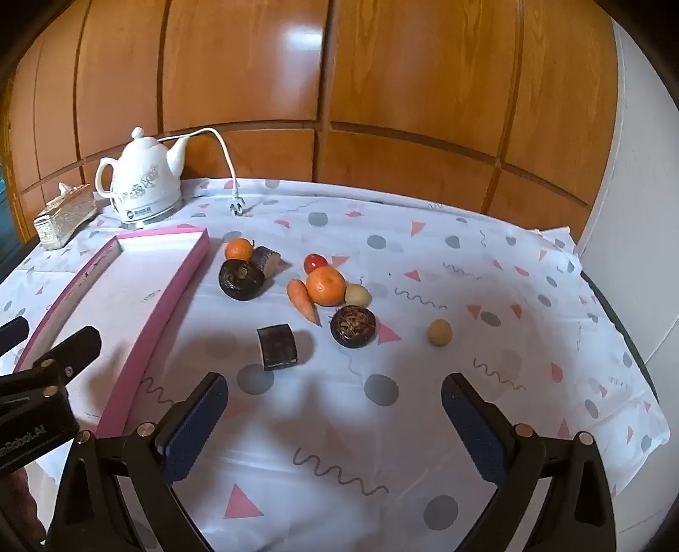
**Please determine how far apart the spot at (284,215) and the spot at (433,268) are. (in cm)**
24.4

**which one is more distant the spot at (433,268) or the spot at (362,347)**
spot at (433,268)

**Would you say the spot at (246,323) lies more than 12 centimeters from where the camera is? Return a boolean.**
True

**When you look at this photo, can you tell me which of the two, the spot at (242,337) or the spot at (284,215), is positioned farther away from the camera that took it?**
spot at (284,215)

